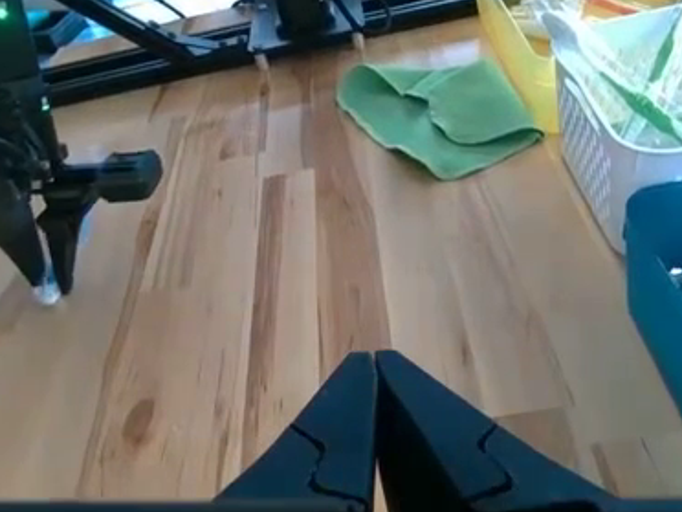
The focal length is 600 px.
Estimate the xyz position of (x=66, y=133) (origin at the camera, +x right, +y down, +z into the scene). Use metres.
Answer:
(-0.295, -0.132, 0.630)

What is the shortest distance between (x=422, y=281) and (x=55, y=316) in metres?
0.26

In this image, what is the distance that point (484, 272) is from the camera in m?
0.38

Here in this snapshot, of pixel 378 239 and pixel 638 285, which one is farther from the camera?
pixel 378 239

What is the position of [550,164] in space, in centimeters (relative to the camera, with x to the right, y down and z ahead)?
(15.3, -6.7, 43.7)

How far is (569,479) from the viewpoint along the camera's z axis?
0.06 meters

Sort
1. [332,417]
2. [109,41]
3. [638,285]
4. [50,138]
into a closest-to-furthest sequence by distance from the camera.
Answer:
[332,417] → [638,285] → [50,138] → [109,41]

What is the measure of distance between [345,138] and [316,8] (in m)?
0.20

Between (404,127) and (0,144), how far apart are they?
11.87 inches

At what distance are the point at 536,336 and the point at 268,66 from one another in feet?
1.45

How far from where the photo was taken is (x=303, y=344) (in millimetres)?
362

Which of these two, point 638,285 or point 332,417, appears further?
point 638,285

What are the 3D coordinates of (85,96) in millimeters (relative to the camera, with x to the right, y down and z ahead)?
(-297, -185, 682)

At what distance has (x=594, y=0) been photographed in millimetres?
559

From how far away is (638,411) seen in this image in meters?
0.29

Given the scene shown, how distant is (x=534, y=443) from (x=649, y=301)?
9.1 centimetres

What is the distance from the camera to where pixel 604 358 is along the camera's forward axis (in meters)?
0.32

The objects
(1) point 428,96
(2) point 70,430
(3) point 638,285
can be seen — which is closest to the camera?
(3) point 638,285

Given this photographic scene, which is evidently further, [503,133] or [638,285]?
[503,133]

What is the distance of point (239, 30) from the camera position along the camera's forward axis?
2.272ft

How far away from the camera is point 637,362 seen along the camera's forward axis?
0.31 metres

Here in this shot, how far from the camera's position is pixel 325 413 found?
0.08 metres

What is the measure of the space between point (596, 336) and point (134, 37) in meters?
0.55
